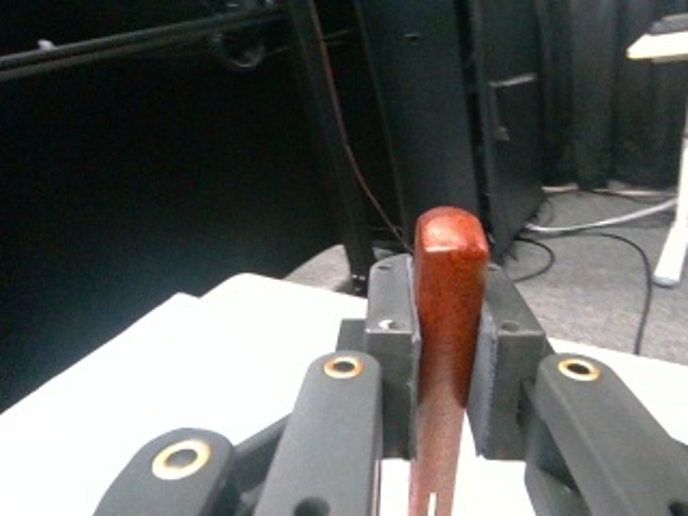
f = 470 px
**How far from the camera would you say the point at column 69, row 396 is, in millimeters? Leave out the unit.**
526

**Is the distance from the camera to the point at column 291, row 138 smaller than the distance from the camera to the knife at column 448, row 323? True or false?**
false

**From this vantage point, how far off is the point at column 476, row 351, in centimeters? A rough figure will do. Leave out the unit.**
8

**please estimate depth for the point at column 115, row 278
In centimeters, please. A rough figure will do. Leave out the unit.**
117

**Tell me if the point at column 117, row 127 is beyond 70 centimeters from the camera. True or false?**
true

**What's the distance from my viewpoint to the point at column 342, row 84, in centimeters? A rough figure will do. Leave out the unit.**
147

